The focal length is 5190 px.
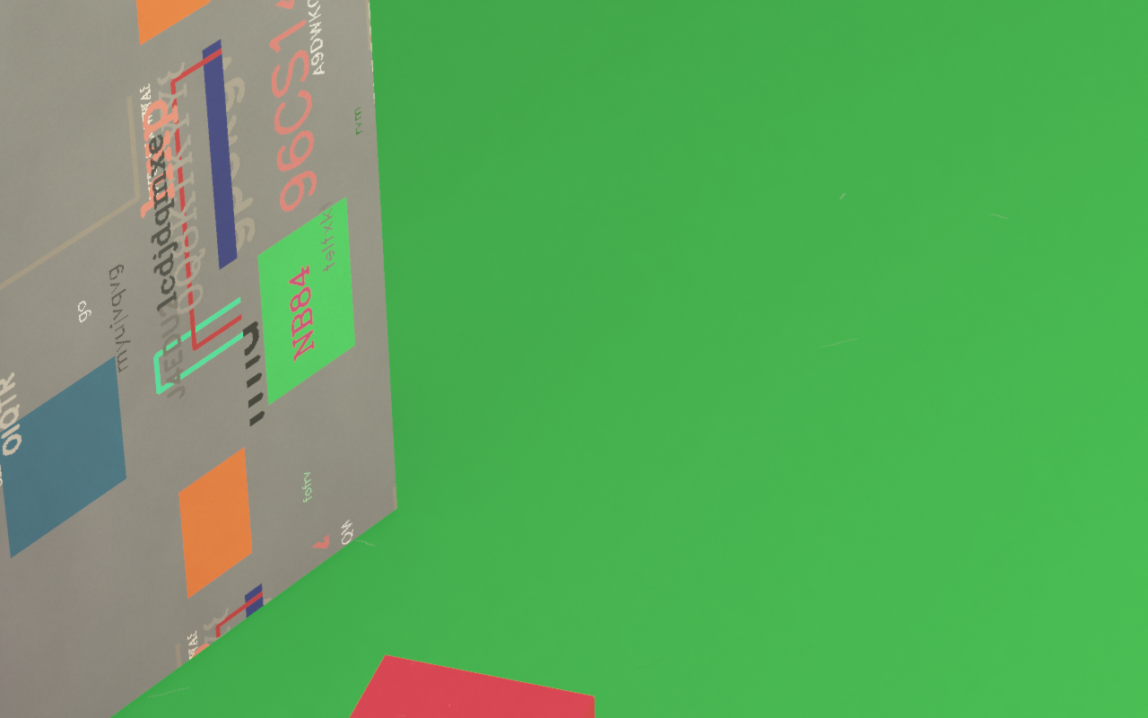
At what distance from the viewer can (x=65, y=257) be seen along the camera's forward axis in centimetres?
118.0

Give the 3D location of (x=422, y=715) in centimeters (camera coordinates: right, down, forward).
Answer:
(-3.4, 8.1, 118.0)

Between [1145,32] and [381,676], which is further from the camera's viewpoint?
[1145,32]

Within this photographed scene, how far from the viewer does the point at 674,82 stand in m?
1.48

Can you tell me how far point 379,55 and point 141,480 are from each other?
0.29 m

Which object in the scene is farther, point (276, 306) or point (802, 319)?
point (802, 319)

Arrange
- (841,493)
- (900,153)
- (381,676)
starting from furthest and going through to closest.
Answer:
(900,153), (841,493), (381,676)

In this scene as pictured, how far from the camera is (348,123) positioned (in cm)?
124.6

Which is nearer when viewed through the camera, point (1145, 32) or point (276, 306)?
point (276, 306)

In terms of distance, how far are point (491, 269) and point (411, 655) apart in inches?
6.50

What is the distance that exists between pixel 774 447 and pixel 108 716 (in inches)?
7.68

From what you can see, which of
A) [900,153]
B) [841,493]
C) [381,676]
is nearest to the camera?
[381,676]

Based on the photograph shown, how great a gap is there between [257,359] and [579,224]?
194 millimetres

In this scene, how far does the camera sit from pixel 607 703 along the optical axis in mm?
1261

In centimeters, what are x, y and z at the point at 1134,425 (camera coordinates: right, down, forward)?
(14.5, 1.7, 134.7)

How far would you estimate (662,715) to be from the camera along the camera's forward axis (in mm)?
1257

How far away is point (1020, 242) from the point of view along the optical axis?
1.41 m

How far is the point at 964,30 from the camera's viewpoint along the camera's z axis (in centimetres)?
150.2

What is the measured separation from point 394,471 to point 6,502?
0.15 meters

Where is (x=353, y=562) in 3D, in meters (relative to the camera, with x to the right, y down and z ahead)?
(-0.055, 0.051, 1.308)

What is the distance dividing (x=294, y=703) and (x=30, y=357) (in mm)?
129

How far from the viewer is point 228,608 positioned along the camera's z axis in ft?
4.21

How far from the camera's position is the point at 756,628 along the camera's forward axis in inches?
50.51
